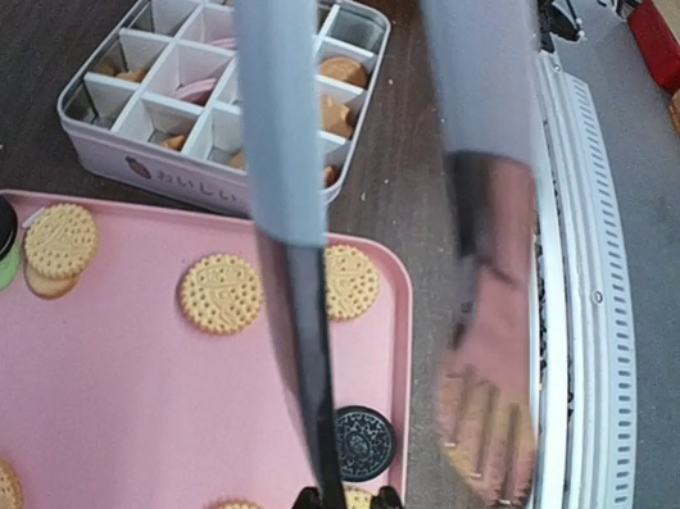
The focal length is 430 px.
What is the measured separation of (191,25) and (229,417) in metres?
0.258

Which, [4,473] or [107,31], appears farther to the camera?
[107,31]

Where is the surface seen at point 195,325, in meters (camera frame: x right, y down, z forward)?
(-0.083, 0.040, 0.237)

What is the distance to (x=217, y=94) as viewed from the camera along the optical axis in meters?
0.243

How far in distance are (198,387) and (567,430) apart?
0.271m

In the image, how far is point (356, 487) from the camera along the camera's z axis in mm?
227

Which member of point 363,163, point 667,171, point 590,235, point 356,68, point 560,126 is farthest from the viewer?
point 667,171

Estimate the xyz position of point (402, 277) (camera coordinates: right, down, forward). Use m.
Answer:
(0.040, 0.015, 0.275)

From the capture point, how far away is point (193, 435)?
8.57 inches

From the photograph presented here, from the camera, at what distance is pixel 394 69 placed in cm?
35.8

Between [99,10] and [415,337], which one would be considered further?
[99,10]

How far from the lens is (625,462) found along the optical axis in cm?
27.9

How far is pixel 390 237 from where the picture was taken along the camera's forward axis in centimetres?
29.6

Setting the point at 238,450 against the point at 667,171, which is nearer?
the point at 238,450

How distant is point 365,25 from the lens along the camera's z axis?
1.015ft

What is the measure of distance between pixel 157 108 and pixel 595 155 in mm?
409

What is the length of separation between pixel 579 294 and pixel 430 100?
208 mm

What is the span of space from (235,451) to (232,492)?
24 millimetres

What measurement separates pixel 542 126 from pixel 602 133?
9.7 cm

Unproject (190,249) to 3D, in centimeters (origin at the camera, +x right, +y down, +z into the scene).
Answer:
(-9.1, -0.4, 25.4)

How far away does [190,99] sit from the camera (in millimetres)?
250

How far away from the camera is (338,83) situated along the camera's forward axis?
26.8 cm

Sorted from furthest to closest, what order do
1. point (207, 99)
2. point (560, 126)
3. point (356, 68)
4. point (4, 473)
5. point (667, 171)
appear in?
point (667, 171) → point (560, 126) → point (356, 68) → point (207, 99) → point (4, 473)
